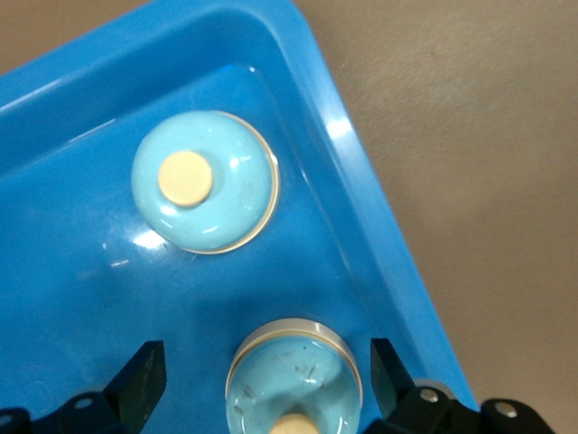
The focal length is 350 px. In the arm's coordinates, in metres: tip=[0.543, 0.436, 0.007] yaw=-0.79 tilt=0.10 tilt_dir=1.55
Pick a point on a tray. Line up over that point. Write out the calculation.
Tray: pixel (95, 287)
Going straight down, the gripper lands at: (267, 345)
Offset right in the picture ≈ -0.088 m
Offset up in the picture ≈ 0.026 m
Picture right, in the arm's axes = (cos(yaw), sin(yaw)) = (cos(-0.79), sin(-0.79)) = (0.704, -0.710)
Picture up, in the arm's axes = (-sin(yaw), cos(yaw)) = (0.710, 0.704)
Move = offset right × picture right + offset up × picture up = -0.088 × (0.704, -0.710) + 0.026 × (0.710, 0.704) = (-0.043, 0.081) m
Goal = tip + move = (0.543, 0.436) + (-0.043, 0.081) = (0.500, 0.517) m
Distance to move = √((-0.043)² + 0.081²) = 0.092 m
Lined up to begin with (within 0.02 m)? 0.092 ≥ 0.02, so no
